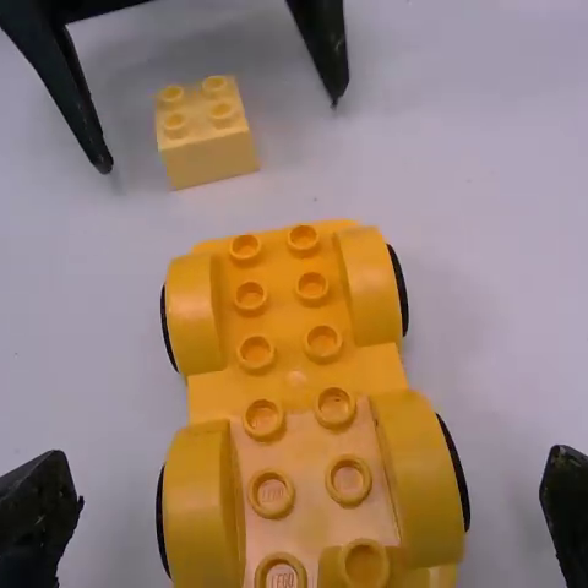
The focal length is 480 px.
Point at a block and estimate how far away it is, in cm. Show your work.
Pixel: (203, 137)
Endpoints: (191, 86), (213, 180)
Span in pixels = √((213 - 191)² + (180 - 86)²) = 97 px
Real span ≈ 3.6 cm
Distance from the camera = focal length · real span / span in pixels = 480 · 3.6 / 97 = 17.8 cm
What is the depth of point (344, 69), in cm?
17.6
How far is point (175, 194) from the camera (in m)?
0.180
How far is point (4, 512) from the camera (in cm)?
7.4
